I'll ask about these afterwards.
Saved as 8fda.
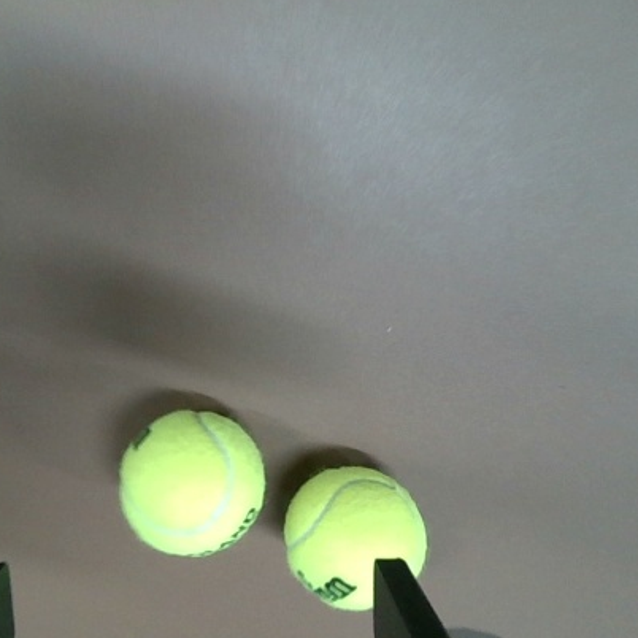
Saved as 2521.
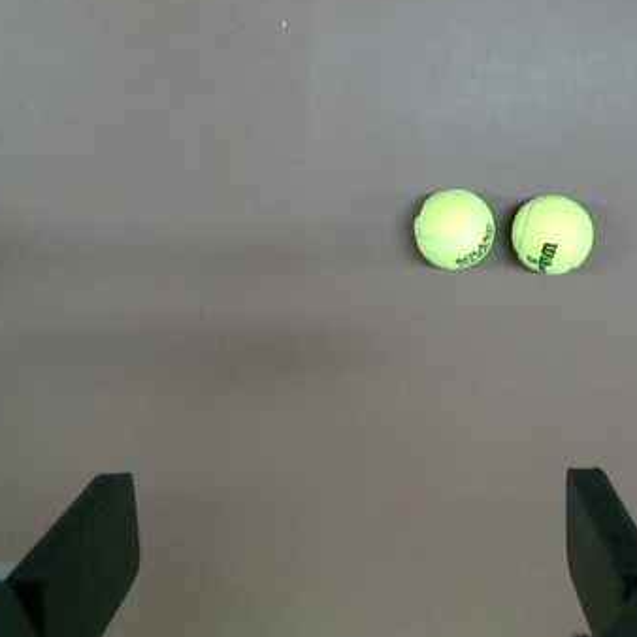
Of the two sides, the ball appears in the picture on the right.
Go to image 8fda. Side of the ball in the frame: left.
